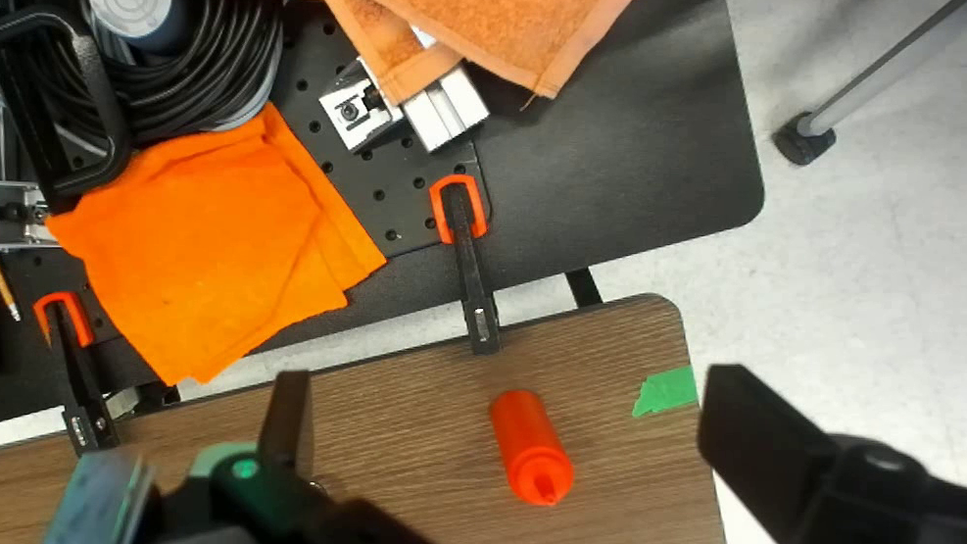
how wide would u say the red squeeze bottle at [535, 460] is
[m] Best guess: 0.034 meters.
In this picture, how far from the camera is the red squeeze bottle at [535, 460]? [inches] Around 15.0 inches.
